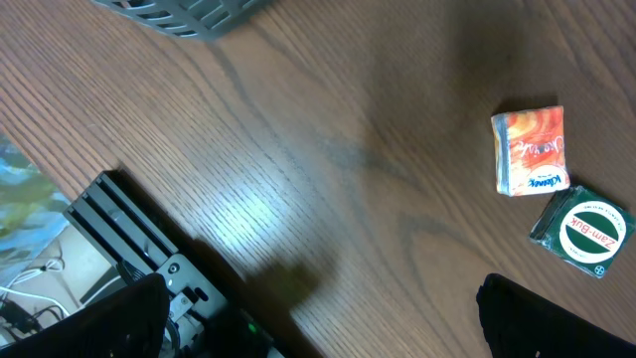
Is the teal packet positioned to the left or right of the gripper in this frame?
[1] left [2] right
[2]
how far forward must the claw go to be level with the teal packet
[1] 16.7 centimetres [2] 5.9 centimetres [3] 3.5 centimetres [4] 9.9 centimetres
[1]
